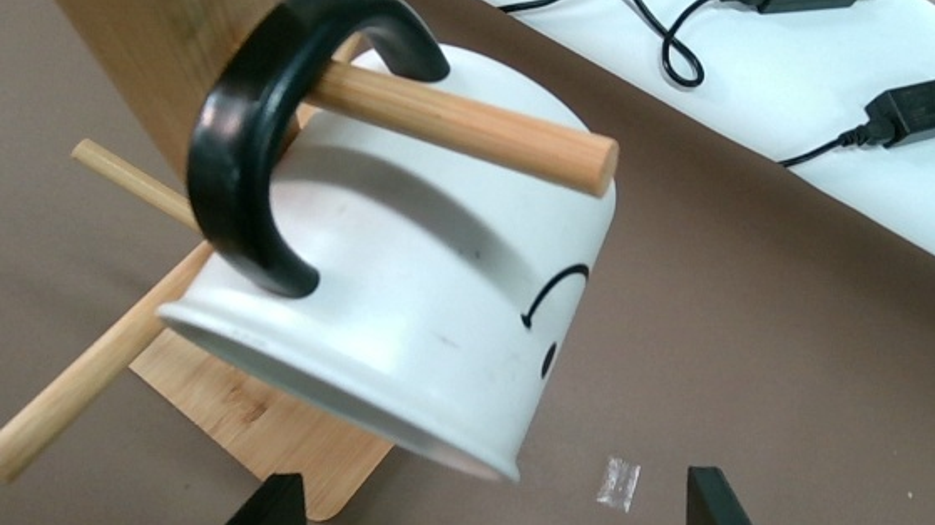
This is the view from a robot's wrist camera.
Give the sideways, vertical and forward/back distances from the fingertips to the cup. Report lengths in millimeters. That's 18 millimeters to the left, 58 millimeters up and 31 millimeters back.
